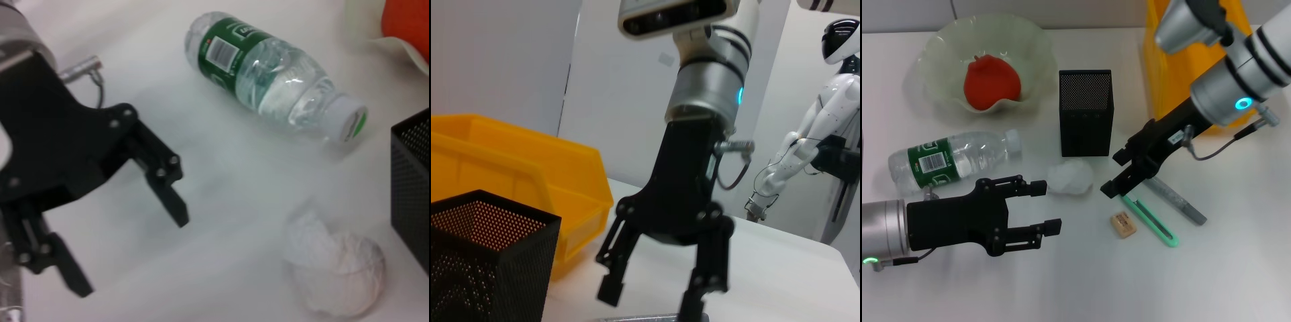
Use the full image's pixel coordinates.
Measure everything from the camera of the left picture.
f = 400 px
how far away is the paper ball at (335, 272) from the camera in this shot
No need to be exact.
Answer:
0.26 m
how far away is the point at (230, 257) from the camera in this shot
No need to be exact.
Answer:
0.29 m
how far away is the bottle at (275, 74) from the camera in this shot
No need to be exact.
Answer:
0.31 m
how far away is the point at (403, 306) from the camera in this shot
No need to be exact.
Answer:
0.24 m
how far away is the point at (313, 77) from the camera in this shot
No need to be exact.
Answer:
0.30 m
